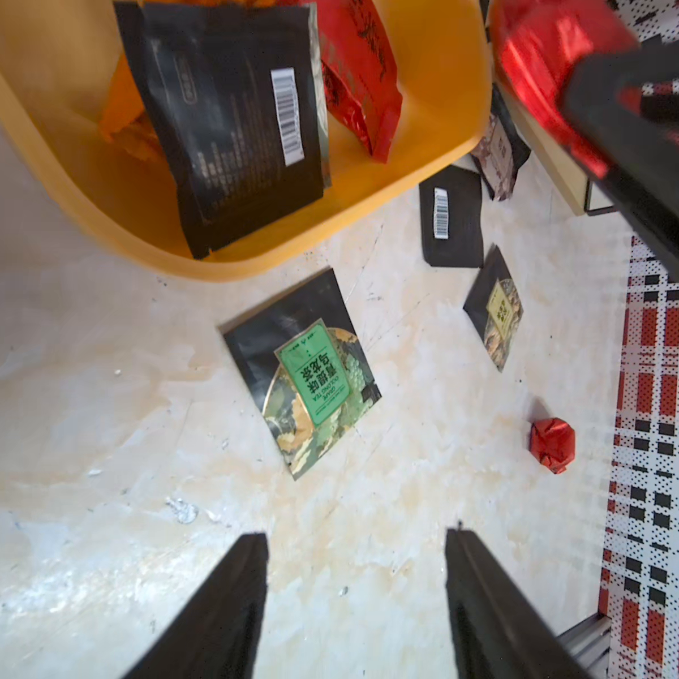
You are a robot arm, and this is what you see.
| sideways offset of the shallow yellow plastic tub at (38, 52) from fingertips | Left 4.6 inches |
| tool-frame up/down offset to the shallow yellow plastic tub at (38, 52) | Up 4.4 inches |
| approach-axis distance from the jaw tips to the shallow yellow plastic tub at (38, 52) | 4.2 inches |
